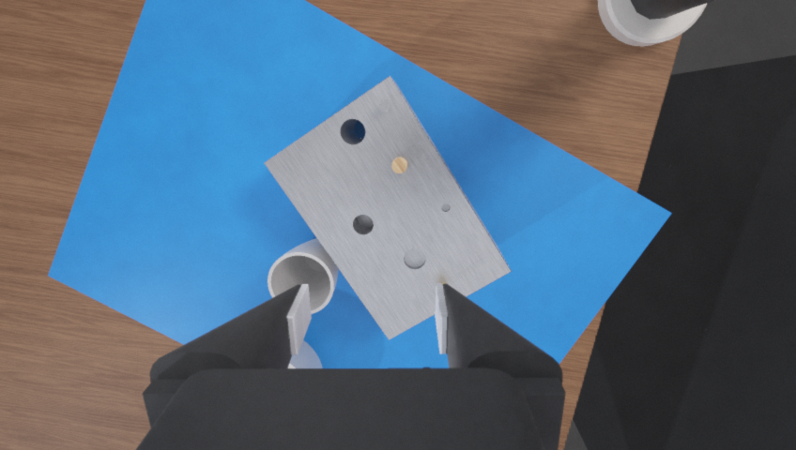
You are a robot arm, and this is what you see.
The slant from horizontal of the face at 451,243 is 0°.
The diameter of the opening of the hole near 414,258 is 2.0 centimeters.
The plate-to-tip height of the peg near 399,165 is 1.0 centimeters.
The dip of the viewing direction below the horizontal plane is 75°.
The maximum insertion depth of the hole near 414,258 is 0.6 centimeters.
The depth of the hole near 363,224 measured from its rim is 2.7 centimeters.
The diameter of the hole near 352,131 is 2.1 centimeters.
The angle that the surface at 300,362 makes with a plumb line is 4°.
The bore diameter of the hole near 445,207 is 0.7 centimeters.
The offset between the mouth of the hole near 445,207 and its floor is 0.5 centimeters.
